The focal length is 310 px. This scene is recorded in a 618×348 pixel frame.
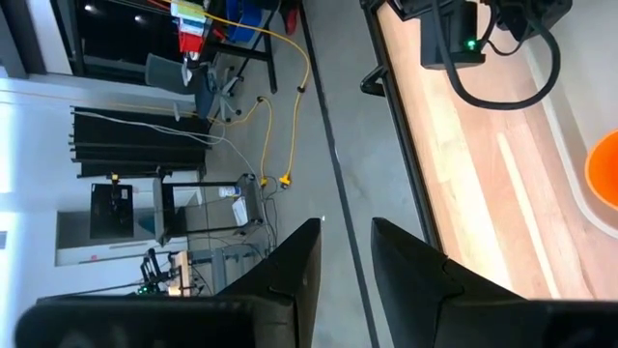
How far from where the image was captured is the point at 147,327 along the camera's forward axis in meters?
0.036

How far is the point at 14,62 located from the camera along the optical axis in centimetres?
359.7

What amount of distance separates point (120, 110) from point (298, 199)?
10.558ft

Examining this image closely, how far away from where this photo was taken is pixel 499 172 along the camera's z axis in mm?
476

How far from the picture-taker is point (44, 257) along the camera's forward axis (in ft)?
11.520

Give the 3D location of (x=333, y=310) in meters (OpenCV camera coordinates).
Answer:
(0.161, 0.986, 2.301)

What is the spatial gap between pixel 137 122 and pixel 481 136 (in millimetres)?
4818

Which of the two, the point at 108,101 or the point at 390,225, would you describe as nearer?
the point at 390,225

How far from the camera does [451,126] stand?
1.788 feet

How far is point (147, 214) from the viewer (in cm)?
383.7

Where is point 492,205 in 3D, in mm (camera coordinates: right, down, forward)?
(283, 44, 485)

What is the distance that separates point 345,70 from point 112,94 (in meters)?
3.718

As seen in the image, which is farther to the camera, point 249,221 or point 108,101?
point 108,101

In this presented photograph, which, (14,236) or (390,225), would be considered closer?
(390,225)

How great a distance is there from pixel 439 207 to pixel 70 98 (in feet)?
16.443

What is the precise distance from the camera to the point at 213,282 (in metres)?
3.036

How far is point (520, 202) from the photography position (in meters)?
0.450

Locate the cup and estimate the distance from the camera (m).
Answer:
(603, 184), 0.310 m
